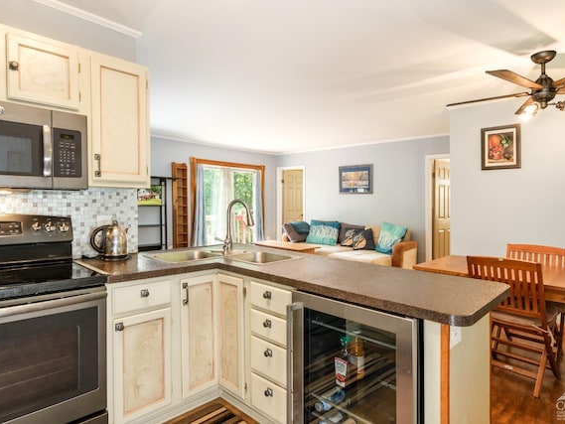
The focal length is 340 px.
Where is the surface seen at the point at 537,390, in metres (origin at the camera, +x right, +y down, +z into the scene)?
(1.66, 1.17, 2.27)

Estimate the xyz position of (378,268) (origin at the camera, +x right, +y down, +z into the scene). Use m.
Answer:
(0.55, 0.32, 1.97)

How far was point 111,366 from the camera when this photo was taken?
5.58 ft

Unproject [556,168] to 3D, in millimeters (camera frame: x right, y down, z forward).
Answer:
(2604, -416, 3309)

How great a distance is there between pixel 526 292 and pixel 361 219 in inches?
168

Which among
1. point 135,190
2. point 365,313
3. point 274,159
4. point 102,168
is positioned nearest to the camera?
point 365,313

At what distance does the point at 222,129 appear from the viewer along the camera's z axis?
526 centimetres

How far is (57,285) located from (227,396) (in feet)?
3.98

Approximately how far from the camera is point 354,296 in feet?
4.61

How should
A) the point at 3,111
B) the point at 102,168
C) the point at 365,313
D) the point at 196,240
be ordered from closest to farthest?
the point at 365,313 < the point at 3,111 < the point at 102,168 < the point at 196,240

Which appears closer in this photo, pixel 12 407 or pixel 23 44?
pixel 12 407

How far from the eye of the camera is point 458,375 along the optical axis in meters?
1.29

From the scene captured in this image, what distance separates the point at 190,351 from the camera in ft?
6.60

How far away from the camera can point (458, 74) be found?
302 cm

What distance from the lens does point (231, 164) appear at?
699 centimetres

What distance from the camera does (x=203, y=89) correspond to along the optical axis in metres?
3.43

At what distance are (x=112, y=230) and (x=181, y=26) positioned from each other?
1.39m

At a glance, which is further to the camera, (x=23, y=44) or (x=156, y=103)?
(x=156, y=103)

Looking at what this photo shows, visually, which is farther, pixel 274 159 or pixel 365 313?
pixel 274 159

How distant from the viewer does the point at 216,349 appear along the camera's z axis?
213 cm

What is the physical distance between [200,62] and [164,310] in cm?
198

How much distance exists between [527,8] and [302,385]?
2.44 meters

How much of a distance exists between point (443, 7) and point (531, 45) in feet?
3.09
